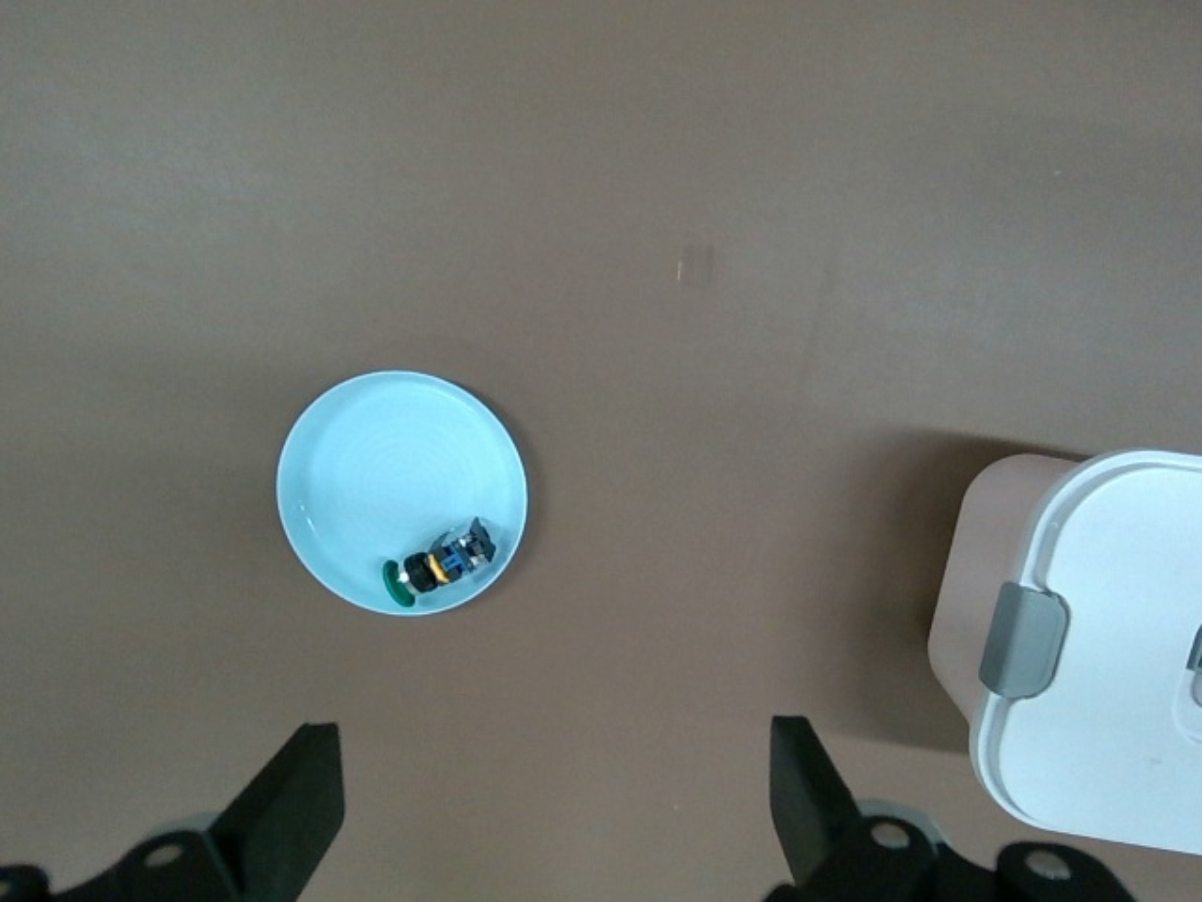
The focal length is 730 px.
For my lab report, what is the width of the blue plate located at x=365, y=468? Use m. Leave out the unit. -> 0.189
